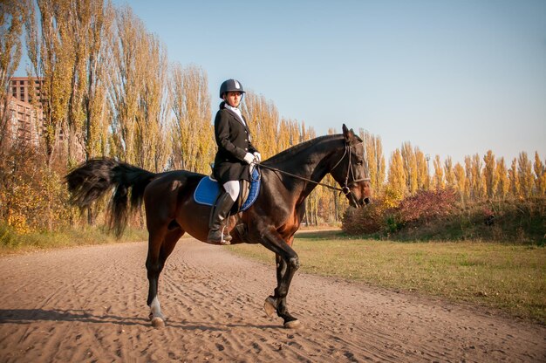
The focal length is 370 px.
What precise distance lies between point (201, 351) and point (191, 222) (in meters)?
2.25

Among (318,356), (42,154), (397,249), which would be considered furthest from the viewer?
(42,154)

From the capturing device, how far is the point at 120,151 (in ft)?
110

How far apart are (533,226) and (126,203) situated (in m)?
18.5

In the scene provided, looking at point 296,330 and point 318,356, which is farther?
point 296,330

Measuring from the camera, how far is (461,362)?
382 centimetres

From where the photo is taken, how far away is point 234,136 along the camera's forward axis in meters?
5.90

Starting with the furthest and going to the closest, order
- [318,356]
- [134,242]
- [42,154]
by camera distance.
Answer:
[134,242]
[42,154]
[318,356]

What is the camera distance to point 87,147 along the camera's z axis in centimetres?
2836

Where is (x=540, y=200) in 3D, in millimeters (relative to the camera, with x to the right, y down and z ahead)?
(13519, 948, 18656)

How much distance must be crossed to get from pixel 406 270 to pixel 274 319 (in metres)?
6.77

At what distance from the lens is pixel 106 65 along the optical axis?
30.9 metres

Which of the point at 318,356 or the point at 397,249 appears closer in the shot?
the point at 318,356

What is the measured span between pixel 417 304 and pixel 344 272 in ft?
15.1

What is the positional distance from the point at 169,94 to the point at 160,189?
34.5m

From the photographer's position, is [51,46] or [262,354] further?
[51,46]

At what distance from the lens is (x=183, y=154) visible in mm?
39500

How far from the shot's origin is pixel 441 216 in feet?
77.2

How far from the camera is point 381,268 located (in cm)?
1197

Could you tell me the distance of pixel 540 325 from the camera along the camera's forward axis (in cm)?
526

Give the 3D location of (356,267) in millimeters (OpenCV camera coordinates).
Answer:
(2803, 2891, 12414)

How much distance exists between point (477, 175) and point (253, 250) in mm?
50931

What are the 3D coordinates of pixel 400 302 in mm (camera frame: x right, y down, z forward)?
(2470, 2336, 7133)
